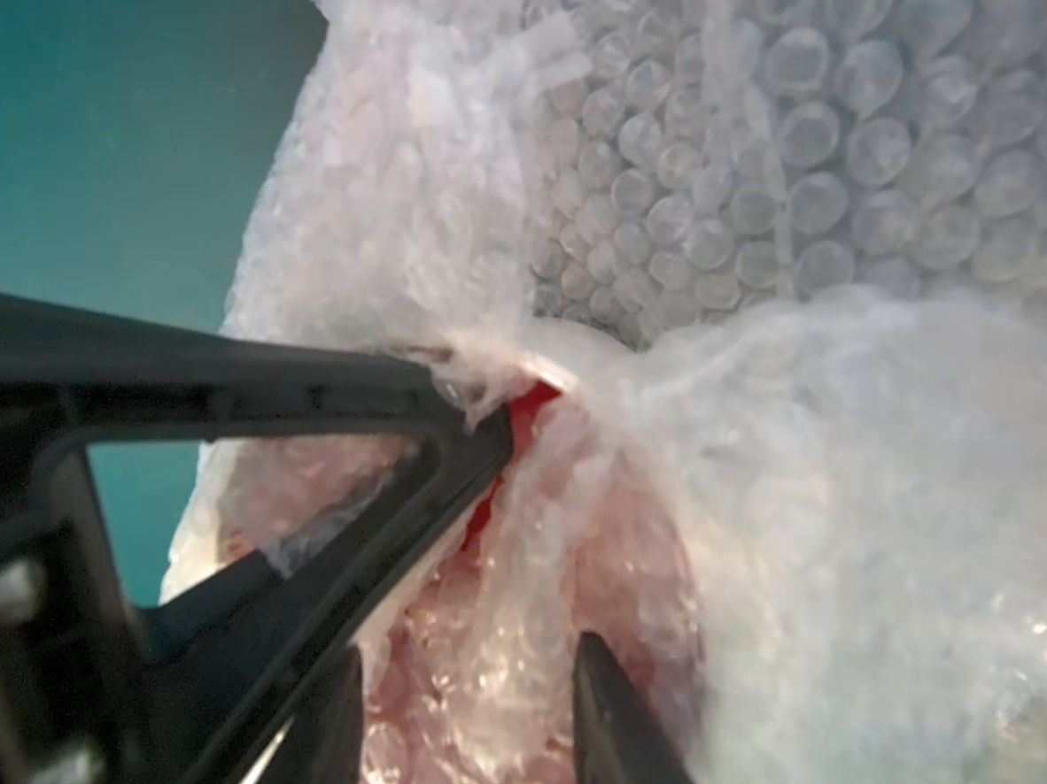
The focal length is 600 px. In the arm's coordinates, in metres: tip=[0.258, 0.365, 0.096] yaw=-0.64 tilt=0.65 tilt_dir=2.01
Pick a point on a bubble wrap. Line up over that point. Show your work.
Bubble wrap: pixel (704, 96)
Going straight down, the gripper lands at: (477, 672)
Offset right in the image ≈ 0.022 m
Offset up in the image ≈ 0.091 m
Image right, in the arm's axes = (cos(yaw), sin(yaw)) = (cos(-0.64), sin(-0.64)) = (0.802, -0.597)
Image up, in the arm's axes = (-sin(yaw), cos(yaw)) = (0.597, 0.802)
Move = offset right · image right + offset up · image up = 0.022 · (0.802, -0.597) + 0.091 · (0.597, 0.802) = (0.072, 0.060) m
Goal = tip + move = (0.258, 0.365) + (0.072, 0.060) = (0.330, 0.425) m
Distance to move = √(0.072² + 0.060²) = 0.094 m
Lined up already (within 0.02 m)? 0.094 ≥ 0.02, so no
